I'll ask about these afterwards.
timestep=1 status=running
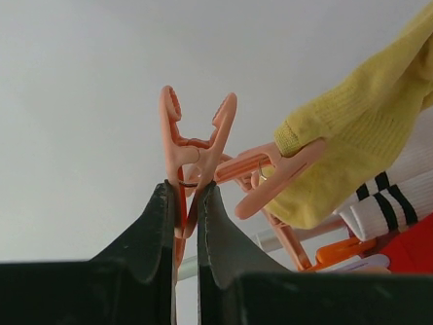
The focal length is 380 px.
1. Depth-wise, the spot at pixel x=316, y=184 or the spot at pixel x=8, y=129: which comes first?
the spot at pixel x=316, y=184
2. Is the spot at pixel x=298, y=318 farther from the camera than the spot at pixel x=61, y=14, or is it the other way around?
the spot at pixel x=61, y=14
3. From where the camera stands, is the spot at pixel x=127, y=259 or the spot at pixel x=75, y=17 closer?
the spot at pixel x=127, y=259
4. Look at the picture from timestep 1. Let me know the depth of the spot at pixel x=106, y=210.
approximately 513 millimeters
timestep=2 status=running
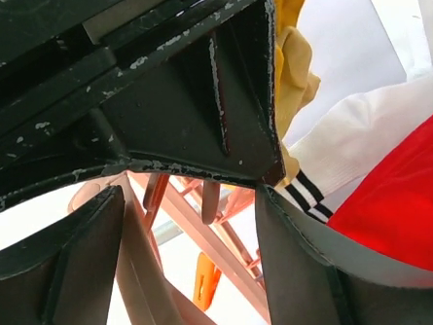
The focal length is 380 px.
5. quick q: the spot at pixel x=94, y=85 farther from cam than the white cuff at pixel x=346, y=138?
no
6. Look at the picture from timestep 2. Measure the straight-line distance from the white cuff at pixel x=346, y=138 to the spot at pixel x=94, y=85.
approximately 376 millimeters
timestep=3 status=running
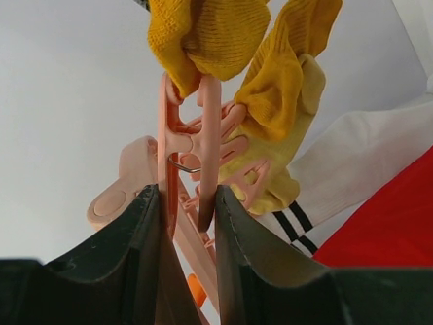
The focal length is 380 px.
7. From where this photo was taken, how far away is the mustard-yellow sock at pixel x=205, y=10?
approximately 91 millimeters
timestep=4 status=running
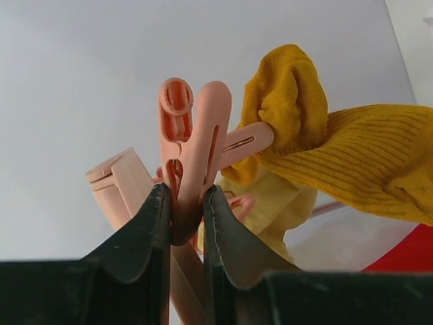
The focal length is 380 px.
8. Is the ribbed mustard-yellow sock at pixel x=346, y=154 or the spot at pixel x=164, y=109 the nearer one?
the spot at pixel x=164, y=109
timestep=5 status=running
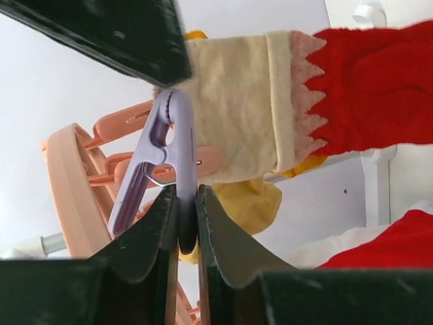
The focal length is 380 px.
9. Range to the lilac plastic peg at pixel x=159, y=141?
approximately 137 millimeters
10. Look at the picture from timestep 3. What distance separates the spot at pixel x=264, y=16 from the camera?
approximately 97 millimeters
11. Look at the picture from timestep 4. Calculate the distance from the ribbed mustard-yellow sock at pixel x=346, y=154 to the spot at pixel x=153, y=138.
approximately 363 millimeters
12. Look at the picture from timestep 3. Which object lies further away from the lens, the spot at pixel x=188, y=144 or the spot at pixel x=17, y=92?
the spot at pixel x=17, y=92
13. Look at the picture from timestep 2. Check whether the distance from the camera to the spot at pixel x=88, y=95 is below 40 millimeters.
no
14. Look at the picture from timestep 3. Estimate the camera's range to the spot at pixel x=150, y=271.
approximately 104 millimeters
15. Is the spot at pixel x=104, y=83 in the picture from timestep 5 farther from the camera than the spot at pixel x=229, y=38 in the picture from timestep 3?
yes
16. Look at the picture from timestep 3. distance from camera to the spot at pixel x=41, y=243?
approximately 503 millimeters
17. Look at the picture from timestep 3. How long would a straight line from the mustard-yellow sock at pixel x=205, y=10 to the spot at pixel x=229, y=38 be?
approximately 9 millimeters
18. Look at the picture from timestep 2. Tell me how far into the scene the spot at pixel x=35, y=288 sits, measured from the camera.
approximately 66 millimeters
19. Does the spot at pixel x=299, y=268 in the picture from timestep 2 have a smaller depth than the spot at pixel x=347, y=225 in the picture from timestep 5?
yes
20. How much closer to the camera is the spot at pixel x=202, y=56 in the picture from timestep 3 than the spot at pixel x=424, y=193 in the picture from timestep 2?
207 millimeters
